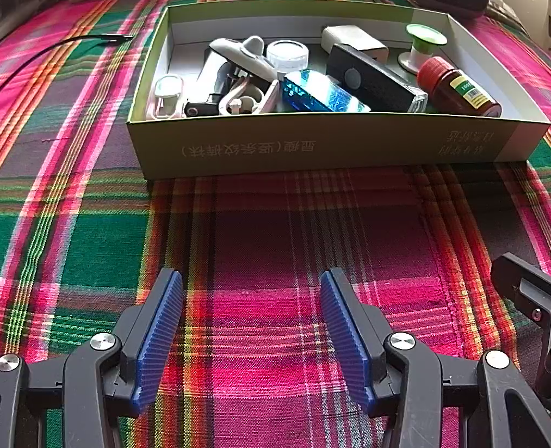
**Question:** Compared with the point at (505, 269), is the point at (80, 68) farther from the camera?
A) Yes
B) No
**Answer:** A

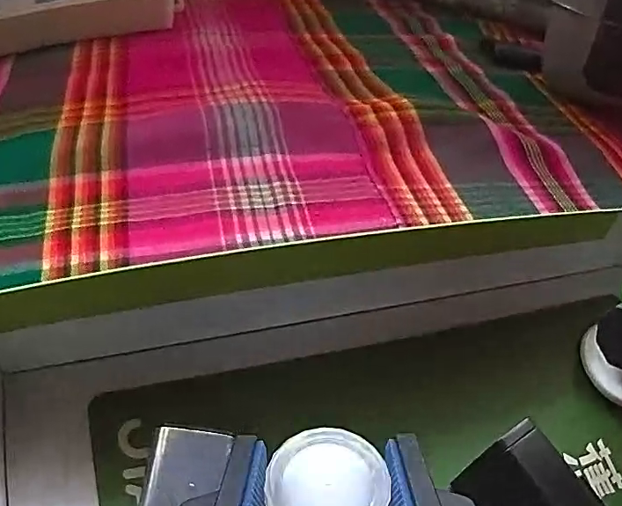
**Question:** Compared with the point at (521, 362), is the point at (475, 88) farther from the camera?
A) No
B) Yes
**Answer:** B

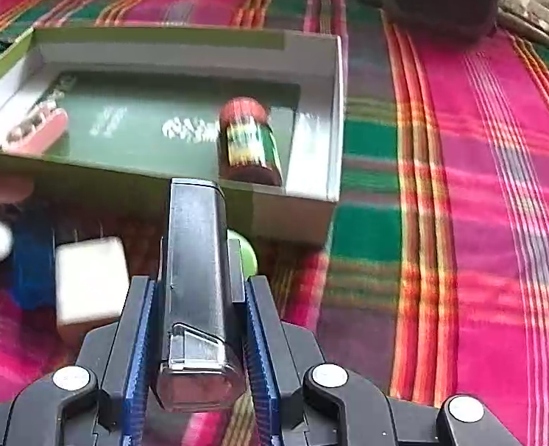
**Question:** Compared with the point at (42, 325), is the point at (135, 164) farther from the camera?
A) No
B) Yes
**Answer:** B

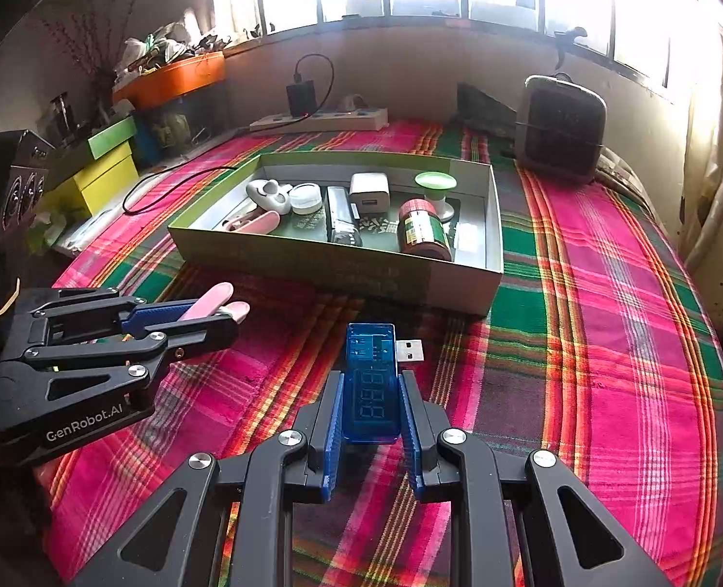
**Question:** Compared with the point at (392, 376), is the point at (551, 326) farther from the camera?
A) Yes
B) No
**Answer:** A

